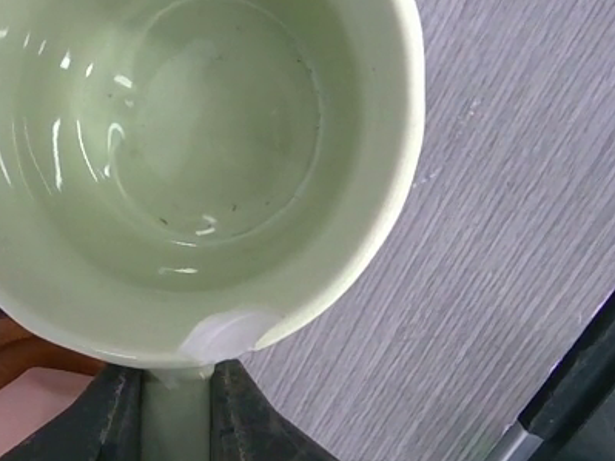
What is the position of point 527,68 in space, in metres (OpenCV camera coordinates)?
(0.066, -0.049, 0.226)

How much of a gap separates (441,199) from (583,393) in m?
0.103

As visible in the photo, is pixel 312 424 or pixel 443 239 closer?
pixel 443 239

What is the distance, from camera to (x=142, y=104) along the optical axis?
0.153 meters

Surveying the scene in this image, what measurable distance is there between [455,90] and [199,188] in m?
0.105

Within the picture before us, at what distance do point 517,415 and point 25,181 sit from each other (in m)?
0.219

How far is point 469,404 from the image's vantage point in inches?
10.65

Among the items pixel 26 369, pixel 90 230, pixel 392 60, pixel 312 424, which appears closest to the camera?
pixel 392 60

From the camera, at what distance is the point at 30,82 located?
0.422ft

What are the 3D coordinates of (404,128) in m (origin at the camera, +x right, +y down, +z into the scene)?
(0.015, -0.016, 0.111)

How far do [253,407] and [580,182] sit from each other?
0.175m

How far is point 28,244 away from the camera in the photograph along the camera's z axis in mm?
122

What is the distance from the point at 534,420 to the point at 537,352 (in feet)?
0.099

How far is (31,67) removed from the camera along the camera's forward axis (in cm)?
12.8

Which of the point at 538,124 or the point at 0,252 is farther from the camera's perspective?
the point at 538,124

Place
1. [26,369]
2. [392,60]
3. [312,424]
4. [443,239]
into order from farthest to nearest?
[312,424] → [443,239] → [26,369] → [392,60]

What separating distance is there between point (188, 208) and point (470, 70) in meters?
0.113

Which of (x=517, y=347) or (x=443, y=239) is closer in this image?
(x=443, y=239)

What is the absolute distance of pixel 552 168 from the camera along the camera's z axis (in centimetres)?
24.0

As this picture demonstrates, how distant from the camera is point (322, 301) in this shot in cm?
11.5

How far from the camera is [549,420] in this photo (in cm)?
27.7

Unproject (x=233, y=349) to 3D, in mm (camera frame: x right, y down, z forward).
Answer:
(-13, 21, 117)

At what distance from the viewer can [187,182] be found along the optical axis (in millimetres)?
153
